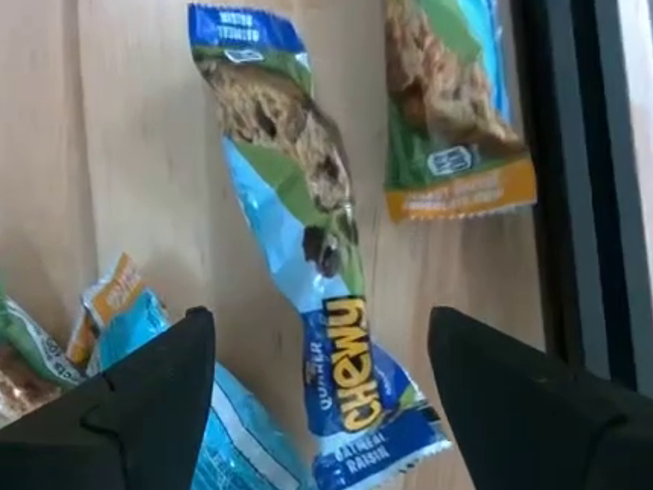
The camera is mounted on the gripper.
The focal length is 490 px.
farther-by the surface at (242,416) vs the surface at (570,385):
5 centimetres
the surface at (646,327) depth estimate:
14 centimetres
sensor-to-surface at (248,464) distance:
12 centimetres
